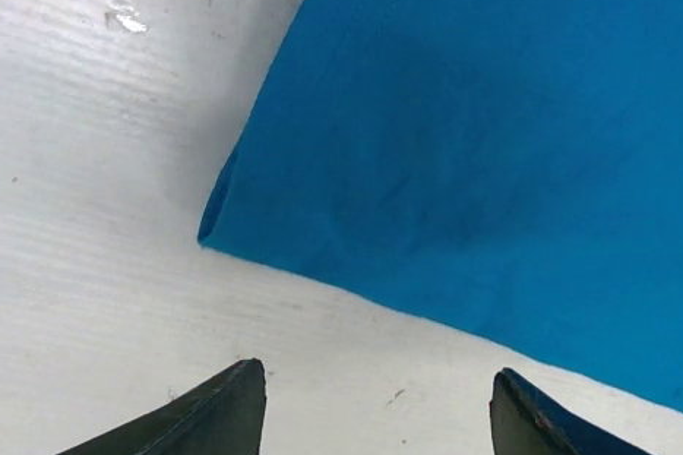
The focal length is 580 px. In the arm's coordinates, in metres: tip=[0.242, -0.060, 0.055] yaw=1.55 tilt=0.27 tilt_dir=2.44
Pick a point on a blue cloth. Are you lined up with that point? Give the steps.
Blue cloth: at (584, 160)
Spot straight below the gripper: (358, 283)
Error right in the image ≈ 0.067 m
Error up in the image ≈ 0.036 m
Image right, in the arm's axes = (cos(yaw), sin(yaw)) = (cos(1.55), sin(1.55)) = (0.021, 1.000)
Image up, in the arm's axes = (-sin(yaw), cos(yaw)) = (-1.000, 0.021)
Move = error right · image right + error up · image up = 0.067 · (0.021, 1.000) + 0.036 · (-1.000, 0.021) = (-0.035, 0.068) m
New position = tip + move = (0.242, -0.060) + (-0.035, 0.068) = (0.207, 0.008) m
Distance to move = √((-0.035)² + 0.068²) = 0.076 m
Lined up (within 0.02 m)? 0.076 ≥ 0.02, so no
